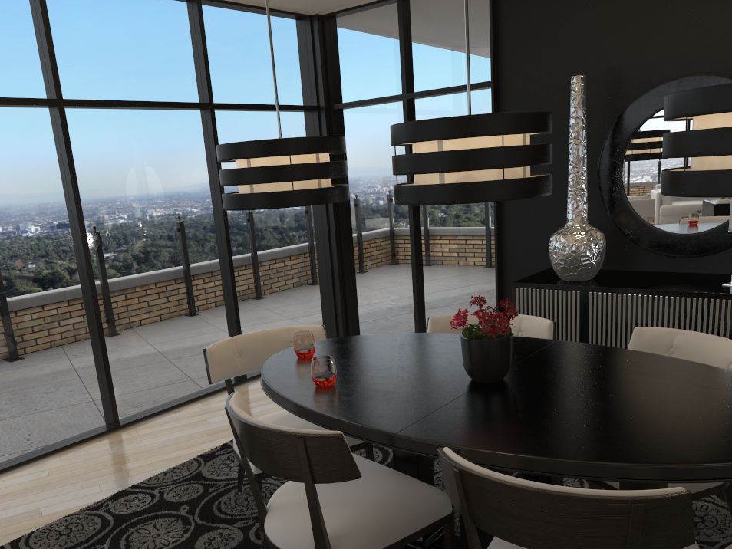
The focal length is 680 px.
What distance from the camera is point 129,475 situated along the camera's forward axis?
11.9ft

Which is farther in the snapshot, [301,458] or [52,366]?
[52,366]

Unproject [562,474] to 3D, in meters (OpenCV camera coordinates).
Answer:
(0.52, 0.53, 1.74)

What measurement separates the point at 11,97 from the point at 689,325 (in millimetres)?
3920

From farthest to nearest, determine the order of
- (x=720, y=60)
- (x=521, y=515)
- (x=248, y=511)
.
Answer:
(x=720, y=60) → (x=248, y=511) → (x=521, y=515)

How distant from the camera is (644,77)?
14.0ft

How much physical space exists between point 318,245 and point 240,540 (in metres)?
3.30

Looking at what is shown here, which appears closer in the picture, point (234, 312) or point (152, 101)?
point (152, 101)

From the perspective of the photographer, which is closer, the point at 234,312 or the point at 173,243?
the point at 173,243

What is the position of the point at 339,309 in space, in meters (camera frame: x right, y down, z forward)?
(-0.23, 0.31, 5.93)

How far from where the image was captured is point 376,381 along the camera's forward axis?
2.51 meters

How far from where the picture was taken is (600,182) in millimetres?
4483

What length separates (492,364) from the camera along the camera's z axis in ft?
7.73

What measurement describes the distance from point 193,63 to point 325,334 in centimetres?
245

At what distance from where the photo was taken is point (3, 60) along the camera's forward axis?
12.6ft

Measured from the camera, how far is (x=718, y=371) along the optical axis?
7.72 feet

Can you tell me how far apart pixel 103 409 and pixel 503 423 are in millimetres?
3151

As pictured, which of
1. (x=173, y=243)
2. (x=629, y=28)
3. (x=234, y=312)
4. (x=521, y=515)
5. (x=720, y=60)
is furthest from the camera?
(x=234, y=312)

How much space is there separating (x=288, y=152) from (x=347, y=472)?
127 cm

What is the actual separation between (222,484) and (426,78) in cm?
331

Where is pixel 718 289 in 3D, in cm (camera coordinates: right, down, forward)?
(192, 8, 370)

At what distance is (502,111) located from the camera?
15.9 ft

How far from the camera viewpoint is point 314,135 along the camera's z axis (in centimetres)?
575
